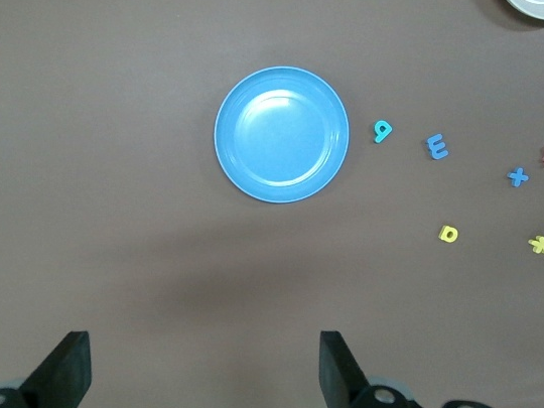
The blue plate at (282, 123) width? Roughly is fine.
Measured across, the blue plate at (282, 123) comes to 19 cm.
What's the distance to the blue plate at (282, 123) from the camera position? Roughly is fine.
The blue plate at (282, 123) lies at roughly 58 cm from the camera.
